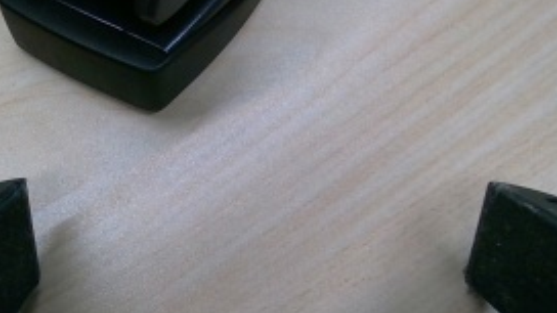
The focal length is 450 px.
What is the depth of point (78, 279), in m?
0.095
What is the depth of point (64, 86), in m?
0.110
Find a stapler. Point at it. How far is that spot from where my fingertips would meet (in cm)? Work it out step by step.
Where the fingertips would meet: pixel (262, 206), depth: about 11.2 cm
Stapler: pixel (127, 19), depth: about 9.6 cm
Ahead = object depth - fingertip depth = 9.6 - 11.2 = -1.6 cm
Right of the fingertips: about -3.1 cm
Down from the fingertips: about -4.1 cm
Total distance = sqrt(ahead^2 + right^2 + down^2) = sqrt((-1.6)^2 + (-3.1)^2 + (-4.1)^2) = 5.4 cm
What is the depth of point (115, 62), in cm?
9.5
